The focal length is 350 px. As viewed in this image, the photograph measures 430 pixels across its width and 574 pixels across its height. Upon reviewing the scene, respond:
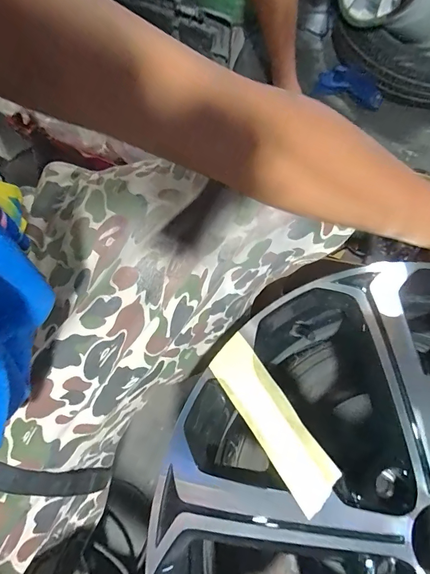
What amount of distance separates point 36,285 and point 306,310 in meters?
0.280

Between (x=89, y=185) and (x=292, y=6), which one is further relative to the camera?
(x=292, y=6)

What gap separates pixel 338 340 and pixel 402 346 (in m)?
0.228

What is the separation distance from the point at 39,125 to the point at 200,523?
2.634ft

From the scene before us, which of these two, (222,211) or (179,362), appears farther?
(179,362)

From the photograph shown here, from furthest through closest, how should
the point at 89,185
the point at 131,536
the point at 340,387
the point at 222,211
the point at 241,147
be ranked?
the point at 131,536, the point at 340,387, the point at 89,185, the point at 222,211, the point at 241,147

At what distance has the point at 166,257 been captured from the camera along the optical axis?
32.0cm

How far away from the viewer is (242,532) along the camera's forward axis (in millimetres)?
322

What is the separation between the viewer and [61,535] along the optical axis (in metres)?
0.461

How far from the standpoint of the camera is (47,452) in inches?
14.42

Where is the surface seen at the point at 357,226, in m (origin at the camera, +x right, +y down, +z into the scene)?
(0.125, -0.053, 0.298)

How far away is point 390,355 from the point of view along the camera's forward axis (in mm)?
370

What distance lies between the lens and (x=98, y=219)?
36.6 centimetres

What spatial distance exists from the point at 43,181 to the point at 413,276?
44.1 cm

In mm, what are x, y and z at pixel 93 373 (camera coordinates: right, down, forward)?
(-111, 79, 337)

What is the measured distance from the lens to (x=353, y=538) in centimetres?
31.9

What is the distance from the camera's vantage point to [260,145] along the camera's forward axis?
0.775ft

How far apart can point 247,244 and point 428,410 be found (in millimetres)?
246

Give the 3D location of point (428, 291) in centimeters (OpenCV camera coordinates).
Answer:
(25.2, 0.5, 40.2)

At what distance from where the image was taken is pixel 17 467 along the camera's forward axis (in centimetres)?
35.6

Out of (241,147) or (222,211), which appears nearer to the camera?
(241,147)

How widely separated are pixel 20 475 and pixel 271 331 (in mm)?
287

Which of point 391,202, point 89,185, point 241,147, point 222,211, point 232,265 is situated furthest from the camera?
point 89,185
